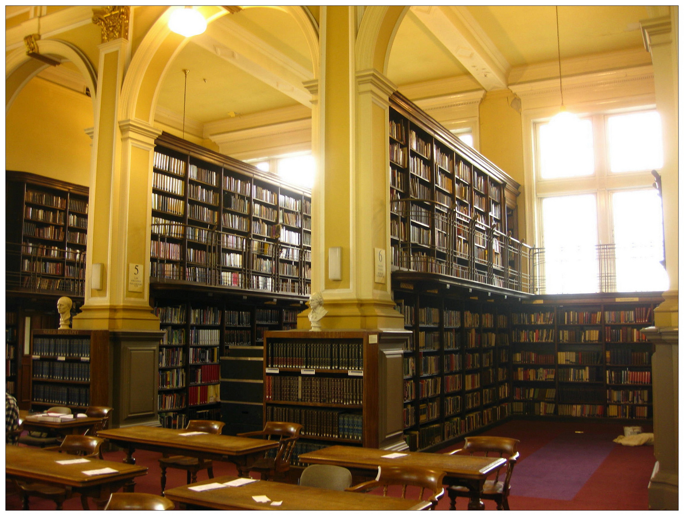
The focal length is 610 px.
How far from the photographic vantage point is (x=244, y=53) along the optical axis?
35.0ft

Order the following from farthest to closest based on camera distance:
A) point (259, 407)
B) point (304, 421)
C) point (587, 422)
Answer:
point (587, 422) > point (259, 407) > point (304, 421)

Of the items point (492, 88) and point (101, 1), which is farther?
point (492, 88)

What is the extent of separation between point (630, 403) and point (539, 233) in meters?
3.91

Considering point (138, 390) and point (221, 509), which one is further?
point (138, 390)

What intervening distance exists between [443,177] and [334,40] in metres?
3.86

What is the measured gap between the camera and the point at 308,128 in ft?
46.7

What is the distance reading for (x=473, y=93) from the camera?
12977mm

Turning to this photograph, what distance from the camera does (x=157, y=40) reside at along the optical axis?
788 cm

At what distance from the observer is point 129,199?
773 centimetres

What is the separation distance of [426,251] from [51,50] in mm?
6170

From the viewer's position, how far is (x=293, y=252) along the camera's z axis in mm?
12117

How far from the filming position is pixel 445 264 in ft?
28.9

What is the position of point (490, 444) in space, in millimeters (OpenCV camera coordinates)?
(1097, 1380, 4477)

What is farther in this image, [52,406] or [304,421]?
[52,406]

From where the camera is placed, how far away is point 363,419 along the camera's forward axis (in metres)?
5.51

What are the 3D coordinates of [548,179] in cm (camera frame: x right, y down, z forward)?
(428, -162, 1257)

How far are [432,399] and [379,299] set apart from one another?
241 cm

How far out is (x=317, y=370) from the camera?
580cm

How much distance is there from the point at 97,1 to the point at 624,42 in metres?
9.59

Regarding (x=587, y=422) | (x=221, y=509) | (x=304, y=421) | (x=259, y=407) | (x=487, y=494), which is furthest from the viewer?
(x=587, y=422)

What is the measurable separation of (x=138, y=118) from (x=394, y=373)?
4808 millimetres

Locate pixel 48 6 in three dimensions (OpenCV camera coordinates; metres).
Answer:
(-4.26, -3.66, 8.80)
